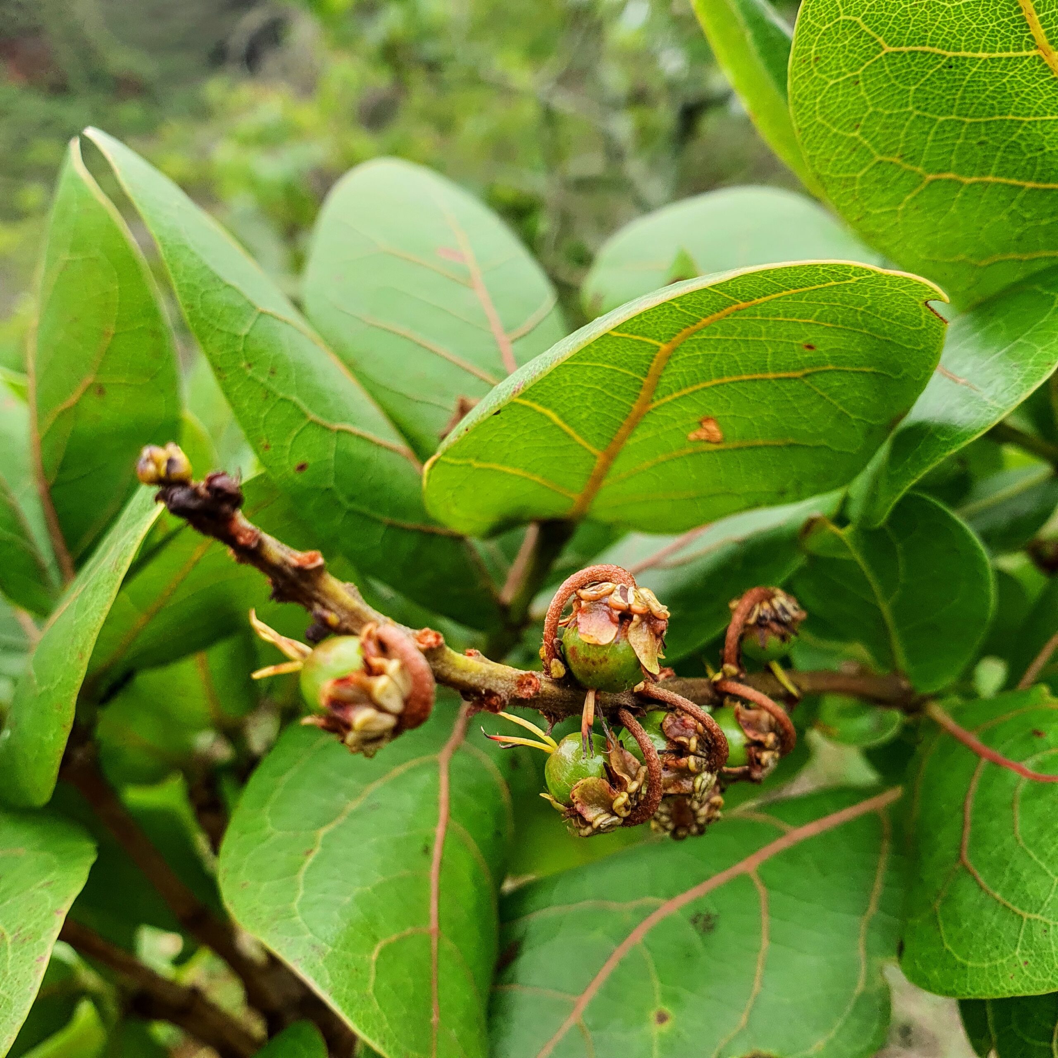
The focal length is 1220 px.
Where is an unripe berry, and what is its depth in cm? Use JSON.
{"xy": [573, 766], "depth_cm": 13.9}
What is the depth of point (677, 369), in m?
0.150
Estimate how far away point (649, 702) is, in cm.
14.6
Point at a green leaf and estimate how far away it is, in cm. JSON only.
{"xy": [696, 402], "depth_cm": 15.7}
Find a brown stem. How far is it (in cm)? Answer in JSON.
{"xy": [449, 664], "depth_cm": 13.5}
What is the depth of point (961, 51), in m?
0.154
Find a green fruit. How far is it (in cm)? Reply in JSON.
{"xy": [601, 661], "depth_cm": 13.7}
